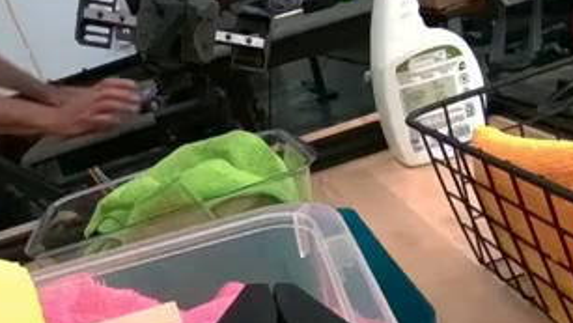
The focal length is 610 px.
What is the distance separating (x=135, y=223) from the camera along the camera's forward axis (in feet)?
1.55

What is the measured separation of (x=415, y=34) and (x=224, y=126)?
0.24 m

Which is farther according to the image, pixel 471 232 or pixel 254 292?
pixel 471 232

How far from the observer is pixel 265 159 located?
545mm

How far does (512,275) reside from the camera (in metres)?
0.42

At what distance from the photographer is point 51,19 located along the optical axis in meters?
3.36

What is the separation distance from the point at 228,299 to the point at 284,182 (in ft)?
0.73

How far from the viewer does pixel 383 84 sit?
68.9cm

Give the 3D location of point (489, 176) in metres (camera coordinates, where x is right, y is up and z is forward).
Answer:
(0.113, -0.009, 0.354)

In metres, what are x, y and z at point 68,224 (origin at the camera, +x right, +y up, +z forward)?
(-0.205, -0.059, 0.548)

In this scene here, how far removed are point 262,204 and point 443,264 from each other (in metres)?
0.15

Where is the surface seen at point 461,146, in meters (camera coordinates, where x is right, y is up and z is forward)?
(0.101, 0.008, 0.367)

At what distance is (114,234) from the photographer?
18.55 inches

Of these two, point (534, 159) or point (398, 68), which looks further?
point (398, 68)

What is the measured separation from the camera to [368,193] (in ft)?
2.19

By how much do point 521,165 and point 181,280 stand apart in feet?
0.59

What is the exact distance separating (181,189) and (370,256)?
158 mm

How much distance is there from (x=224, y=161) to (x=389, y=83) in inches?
9.50

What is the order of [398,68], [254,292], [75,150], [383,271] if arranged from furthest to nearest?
[75,150] → [398,68] → [383,271] → [254,292]

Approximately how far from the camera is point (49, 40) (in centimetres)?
338.1

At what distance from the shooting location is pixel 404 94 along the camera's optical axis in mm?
680

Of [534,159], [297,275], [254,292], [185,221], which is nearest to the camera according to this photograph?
[254,292]

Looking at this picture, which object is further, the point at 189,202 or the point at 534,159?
the point at 189,202
